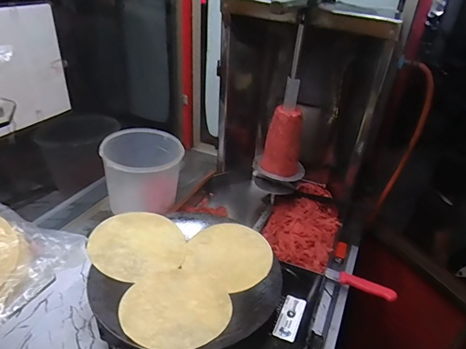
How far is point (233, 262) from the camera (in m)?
0.733
